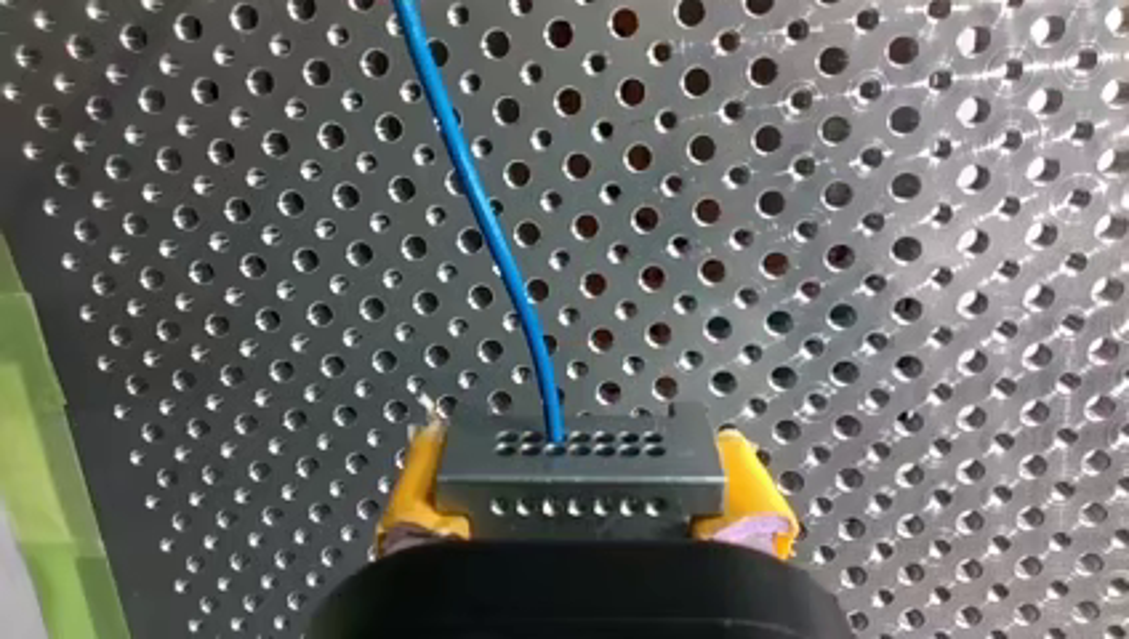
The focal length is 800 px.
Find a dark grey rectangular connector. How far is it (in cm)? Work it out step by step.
Location: (616, 485)
Opposite edges: (440, 471), (720, 471)
Size in pixels = 720 - 440 = 280 px
Physical size: about 4.0 cm
Depth = focal length * physical size / size in pixels = 800 * 4.0 / 280 = 11.4 cm
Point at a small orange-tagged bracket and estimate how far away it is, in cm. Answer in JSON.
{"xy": [754, 499], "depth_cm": 11.7}
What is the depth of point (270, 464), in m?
0.31
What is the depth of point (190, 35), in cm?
26.3
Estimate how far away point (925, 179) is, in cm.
24.8
